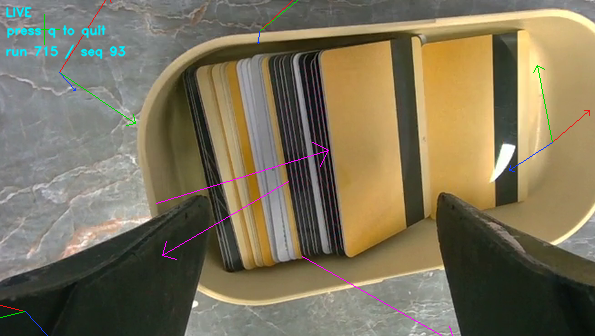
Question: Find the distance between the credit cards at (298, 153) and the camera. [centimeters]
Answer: 15.8cm, roughly.

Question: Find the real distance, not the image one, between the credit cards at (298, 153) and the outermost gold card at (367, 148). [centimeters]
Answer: Somewhere around 2.8cm.

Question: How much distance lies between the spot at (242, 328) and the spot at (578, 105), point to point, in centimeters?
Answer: Roughly 19.8cm in a straight line.

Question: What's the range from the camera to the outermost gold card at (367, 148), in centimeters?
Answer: Close to 15.9cm.

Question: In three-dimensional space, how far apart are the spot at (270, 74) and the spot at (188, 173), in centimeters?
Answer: Roughly 6.1cm.

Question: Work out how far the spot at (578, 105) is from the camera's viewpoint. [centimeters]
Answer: I'd estimate 17.0cm.

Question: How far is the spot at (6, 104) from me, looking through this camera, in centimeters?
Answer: It's roughly 16.7cm from the lens.

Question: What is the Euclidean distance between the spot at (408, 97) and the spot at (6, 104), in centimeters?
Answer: Straight line: 16.5cm.

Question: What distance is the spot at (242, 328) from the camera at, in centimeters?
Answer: It's 21.1cm away.

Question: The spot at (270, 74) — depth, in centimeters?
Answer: The spot at (270, 74) sits about 14.8cm away.

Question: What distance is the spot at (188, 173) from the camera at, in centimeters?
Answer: That's 17.8cm.

